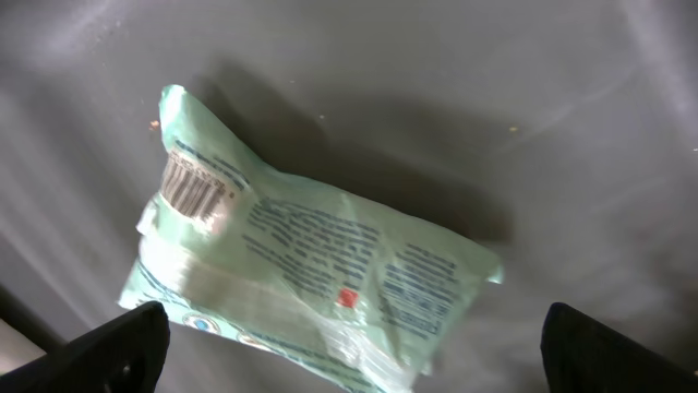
1. Quick check: if the gripper pushes 2 inches straight ahead, do the fingertips go beyond the teal packet at 285,265?
yep
2. Gripper stays still; the barcode at 192,190 moves. Left or right in the image to align?
right
3. In the image, to move the teal packet at 285,265 to the barcode at 192,190, is the direction down or up?
up
